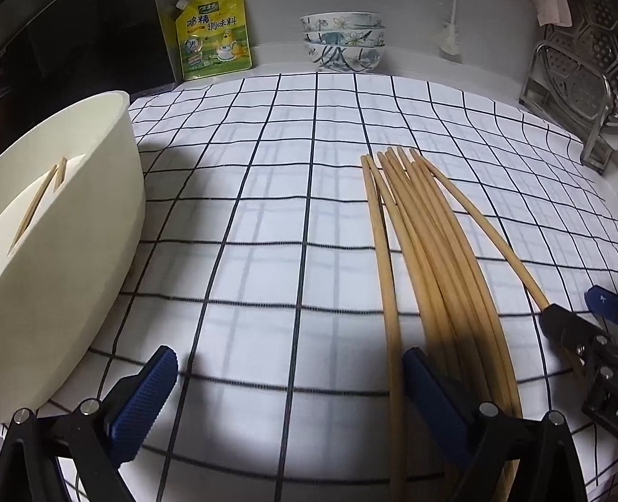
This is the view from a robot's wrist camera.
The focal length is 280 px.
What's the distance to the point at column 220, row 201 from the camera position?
Roughly 7.0 in.

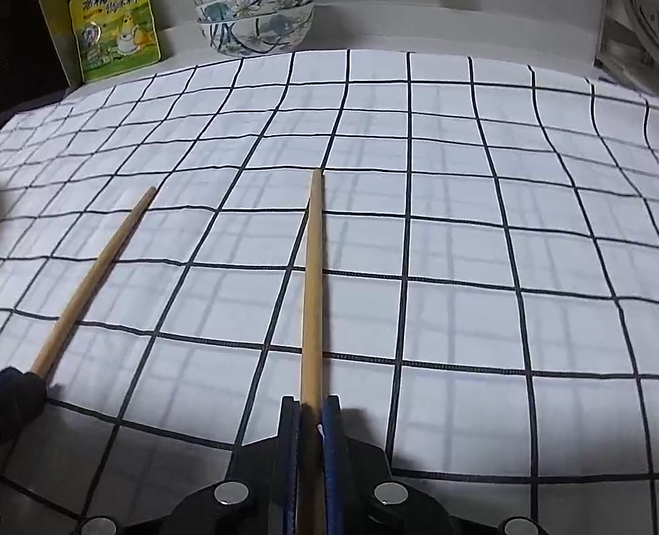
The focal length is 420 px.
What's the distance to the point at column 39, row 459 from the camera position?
Roughly 4.5 in.

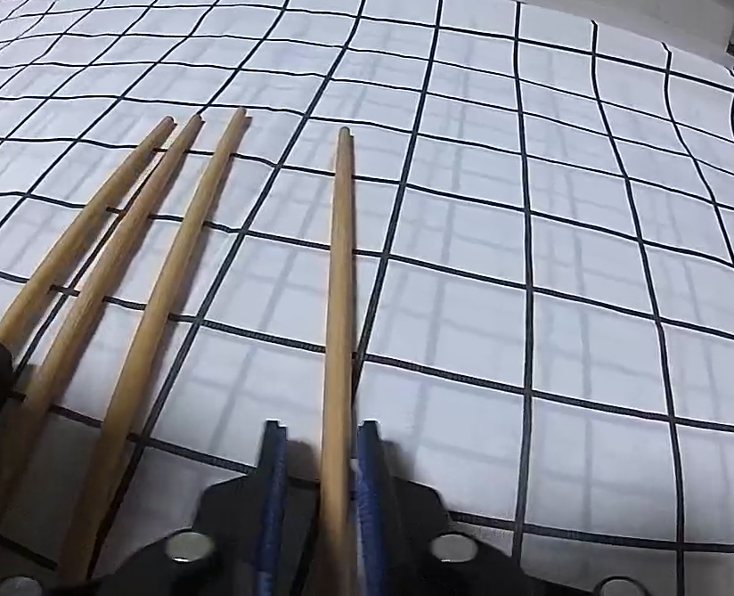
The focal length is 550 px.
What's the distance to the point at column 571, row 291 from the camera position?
Roughly 6.6 in.

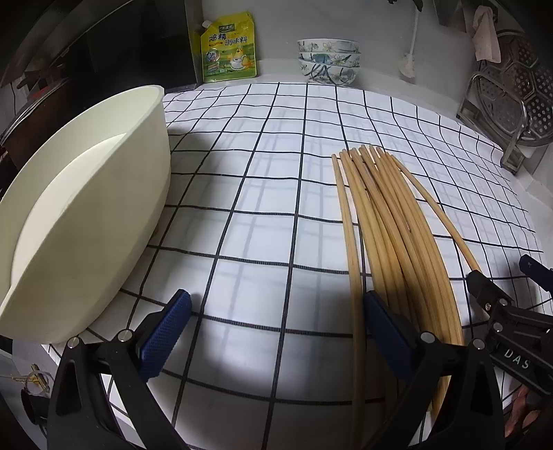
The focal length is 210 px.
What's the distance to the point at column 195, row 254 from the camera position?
Roughly 5.2 in.

